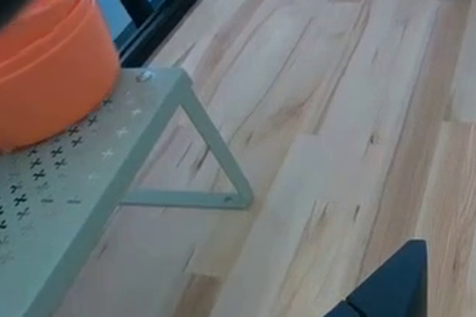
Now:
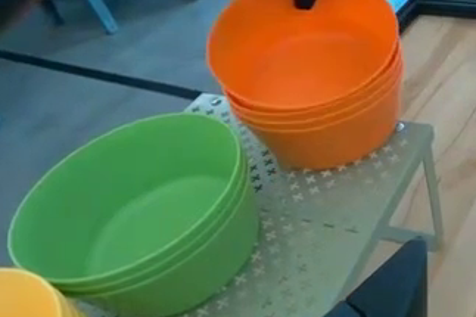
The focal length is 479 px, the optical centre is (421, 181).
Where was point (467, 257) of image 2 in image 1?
[281, 210]
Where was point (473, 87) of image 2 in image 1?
[289, 31]
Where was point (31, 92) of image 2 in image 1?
out of view
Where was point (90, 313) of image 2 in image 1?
out of view
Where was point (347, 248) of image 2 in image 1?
[66, 223]
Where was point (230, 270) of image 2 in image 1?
out of view
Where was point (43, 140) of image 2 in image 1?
out of view
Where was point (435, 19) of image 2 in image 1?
out of view
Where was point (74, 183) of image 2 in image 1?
out of view
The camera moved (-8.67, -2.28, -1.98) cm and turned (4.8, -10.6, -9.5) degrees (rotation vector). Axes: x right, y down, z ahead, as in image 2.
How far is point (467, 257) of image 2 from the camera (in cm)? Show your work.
Match in image 1: (281, 210)
Lens distortion: small
Without the rotation = (281, 210) rotated by (-4.8, 10.6, 9.5) degrees = (366, 233)
Shift in x = 366 - 467 = -101 px
Pixels from centre = 366 - 421 = -55 px
Depth = (focal length * move right - pixels from centre * move ahead) / shift = (479 * (-8.67) - (-55) * (-1.98)) / (-101) = (-4152.93 - 108.9) / (-101) = -4261.83 / (-101) = 42.2 cm
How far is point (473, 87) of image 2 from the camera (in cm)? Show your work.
Match in image 1: (289, 31)
Lens distortion: small
Without the rotation = (289, 31) rotated by (-4.8, 10.6, 9.5) degrees = (404, 66)
Shift in x = 404 - 473 = -69 px
Pixels from centre = 404 - 421 = -17 px
Depth = (focal length * move right - pixels from centre * move ahead) / shift = (479 * (-8.67) - (-17) * (-1.98)) / (-69) = (-4152.93 - 33.66) / (-69) = -4186.59 / (-69) = 60.7 cm
